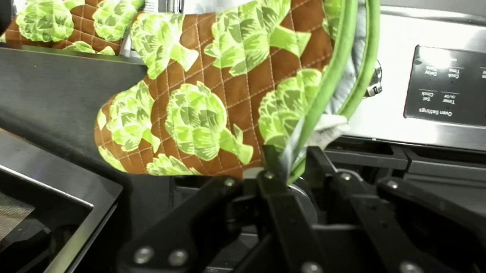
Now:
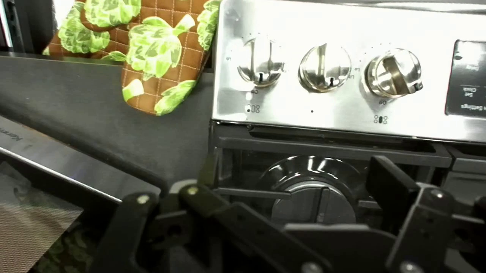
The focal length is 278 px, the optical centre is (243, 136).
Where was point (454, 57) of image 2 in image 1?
[414, 62]
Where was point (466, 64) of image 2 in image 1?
[425, 69]
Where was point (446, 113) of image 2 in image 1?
[405, 116]
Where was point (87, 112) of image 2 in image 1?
[45, 104]
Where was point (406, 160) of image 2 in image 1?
[365, 161]
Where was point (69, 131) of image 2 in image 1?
[25, 124]
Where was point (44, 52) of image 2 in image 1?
[1, 39]
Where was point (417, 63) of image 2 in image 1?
[378, 67]
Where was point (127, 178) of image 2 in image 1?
[87, 175]
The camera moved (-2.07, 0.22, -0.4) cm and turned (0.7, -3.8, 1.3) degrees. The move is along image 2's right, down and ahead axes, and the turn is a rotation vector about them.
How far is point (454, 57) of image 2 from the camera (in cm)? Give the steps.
Same point in image 1: (414, 62)
Lens distortion: small
Corrected for the turn = (414, 62) rotated by (-0.7, 3.8, -1.3) degrees = (438, 58)
Parallax in x = 438 - 454 = -16 px
Pixels from centre = 438 - 243 = 195 px
Depth = (focal length · move right - pixels from centre · move ahead) / parallax = (278 · (-2.07) - 195 · (-0.4)) / (-16) = (-575.46 - (-78)) / (-16) = -497.46 / (-16) = 31.1 cm
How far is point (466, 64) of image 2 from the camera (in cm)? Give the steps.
Same point in image 1: (425, 69)
Lens distortion: small
Corrected for the turn = (425, 69) rotated by (-0.7, 3.8, -1.3) degrees = (450, 65)
Parallax in x = 450 - 466 = -16 px
Pixels from centre = 450 - 243 = 207 px
Depth = (focal length · move right - pixels from centre · move ahead) / parallax = (278 · (-2.07) - 207 · (-0.4)) / (-16) = (-575.46 - (-82.8)) / (-16) = -492.66 / (-16) = 30.8 cm
